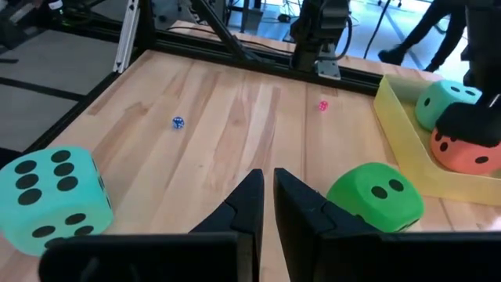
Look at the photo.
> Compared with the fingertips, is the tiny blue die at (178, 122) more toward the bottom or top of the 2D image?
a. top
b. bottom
a
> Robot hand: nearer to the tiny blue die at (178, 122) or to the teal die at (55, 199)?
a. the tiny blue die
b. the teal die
b
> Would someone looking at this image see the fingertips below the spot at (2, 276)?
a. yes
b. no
b
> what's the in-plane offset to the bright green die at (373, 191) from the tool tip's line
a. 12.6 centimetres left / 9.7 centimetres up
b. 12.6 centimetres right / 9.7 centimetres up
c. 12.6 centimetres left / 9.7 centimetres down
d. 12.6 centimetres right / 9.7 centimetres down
d
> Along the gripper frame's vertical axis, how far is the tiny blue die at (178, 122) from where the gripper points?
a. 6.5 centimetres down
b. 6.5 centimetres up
a
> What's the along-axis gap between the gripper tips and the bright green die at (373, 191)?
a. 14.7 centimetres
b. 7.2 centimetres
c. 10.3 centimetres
a
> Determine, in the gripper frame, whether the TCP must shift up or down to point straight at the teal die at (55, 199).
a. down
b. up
a
